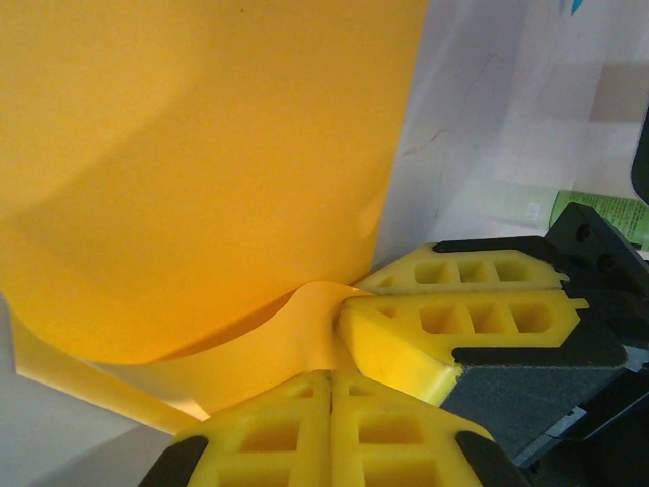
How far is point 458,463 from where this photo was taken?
2.21 inches

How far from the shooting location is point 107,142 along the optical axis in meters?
0.06

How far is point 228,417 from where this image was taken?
0.07m

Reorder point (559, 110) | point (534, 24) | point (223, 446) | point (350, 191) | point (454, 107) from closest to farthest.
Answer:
point (223, 446) < point (350, 191) < point (454, 107) < point (534, 24) < point (559, 110)

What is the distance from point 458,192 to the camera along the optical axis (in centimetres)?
18.9

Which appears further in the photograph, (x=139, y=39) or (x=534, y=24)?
(x=534, y=24)

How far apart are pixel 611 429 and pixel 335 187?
10.4 cm

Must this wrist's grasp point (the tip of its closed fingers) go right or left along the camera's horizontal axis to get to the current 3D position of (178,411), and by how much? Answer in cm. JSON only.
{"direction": "left", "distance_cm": 3.3}

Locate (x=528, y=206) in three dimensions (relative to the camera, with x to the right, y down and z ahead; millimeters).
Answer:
(168, -30, 327)

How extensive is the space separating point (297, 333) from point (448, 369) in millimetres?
41

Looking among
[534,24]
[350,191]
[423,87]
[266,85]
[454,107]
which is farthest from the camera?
[534,24]

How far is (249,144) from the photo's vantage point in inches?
3.29

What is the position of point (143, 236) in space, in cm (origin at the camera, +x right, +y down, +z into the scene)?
(-3.2, -0.1, 7.0)

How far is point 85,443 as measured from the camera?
0.231 ft

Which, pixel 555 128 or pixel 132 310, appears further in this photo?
pixel 555 128

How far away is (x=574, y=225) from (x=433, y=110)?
0.07 m

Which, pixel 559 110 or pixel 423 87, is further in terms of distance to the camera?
pixel 559 110

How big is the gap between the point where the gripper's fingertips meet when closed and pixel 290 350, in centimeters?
2.1

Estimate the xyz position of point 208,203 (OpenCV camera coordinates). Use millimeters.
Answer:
(-23, -8, 79)

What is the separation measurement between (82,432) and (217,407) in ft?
0.10

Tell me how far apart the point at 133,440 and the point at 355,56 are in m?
0.10

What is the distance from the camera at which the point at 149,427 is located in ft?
0.26

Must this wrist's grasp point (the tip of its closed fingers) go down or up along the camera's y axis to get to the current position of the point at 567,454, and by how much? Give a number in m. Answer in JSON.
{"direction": "down", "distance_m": 0.030}

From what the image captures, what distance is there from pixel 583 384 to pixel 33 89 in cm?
12.1

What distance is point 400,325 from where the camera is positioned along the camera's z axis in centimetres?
10.8

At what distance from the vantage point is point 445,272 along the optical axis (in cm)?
12.6

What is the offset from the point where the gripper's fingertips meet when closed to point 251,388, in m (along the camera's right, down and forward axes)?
(-0.020, 0.002, 0.008)
